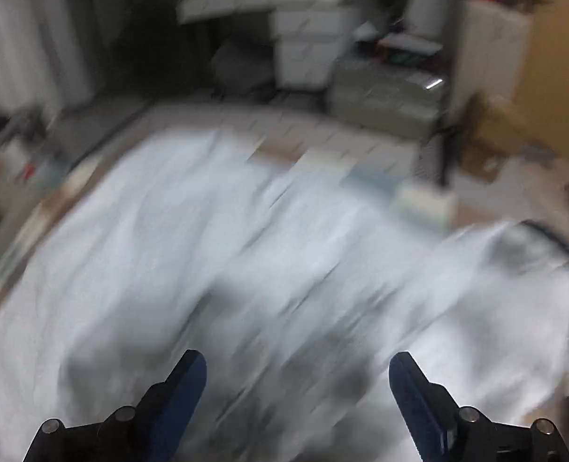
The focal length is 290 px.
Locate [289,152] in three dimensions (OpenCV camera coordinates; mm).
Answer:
(6, -105, 377)

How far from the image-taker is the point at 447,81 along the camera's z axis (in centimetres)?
98.9

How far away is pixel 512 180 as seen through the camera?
39.25 inches

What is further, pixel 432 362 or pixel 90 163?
pixel 90 163

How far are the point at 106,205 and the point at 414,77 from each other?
1090mm

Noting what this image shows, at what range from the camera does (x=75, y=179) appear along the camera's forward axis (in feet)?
1.27

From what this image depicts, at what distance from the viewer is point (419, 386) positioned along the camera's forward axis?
77 mm

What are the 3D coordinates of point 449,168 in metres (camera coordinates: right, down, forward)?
(0.661, -0.280, 1.036)

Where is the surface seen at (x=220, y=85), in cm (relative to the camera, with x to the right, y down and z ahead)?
(-38.9, -89.9, 158.4)

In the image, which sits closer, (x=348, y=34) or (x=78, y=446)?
(x=78, y=446)

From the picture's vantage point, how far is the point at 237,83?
155.9 centimetres

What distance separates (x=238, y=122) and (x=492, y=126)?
1119 millimetres

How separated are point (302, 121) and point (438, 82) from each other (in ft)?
2.13

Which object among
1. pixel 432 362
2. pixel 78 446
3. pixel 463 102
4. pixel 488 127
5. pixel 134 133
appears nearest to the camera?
pixel 78 446

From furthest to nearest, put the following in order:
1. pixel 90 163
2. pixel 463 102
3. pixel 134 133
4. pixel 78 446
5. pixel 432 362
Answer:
1. pixel 134 133
2. pixel 463 102
3. pixel 90 163
4. pixel 432 362
5. pixel 78 446

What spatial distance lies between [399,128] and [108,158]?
3.538 ft

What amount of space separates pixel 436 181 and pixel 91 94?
2868 millimetres

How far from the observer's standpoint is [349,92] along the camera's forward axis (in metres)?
1.09

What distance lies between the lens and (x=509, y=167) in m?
1.06

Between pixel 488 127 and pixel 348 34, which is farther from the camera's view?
pixel 348 34

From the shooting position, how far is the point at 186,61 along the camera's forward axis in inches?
61.15

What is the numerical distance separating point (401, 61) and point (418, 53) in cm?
7.9

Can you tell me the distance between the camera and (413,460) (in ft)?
0.41
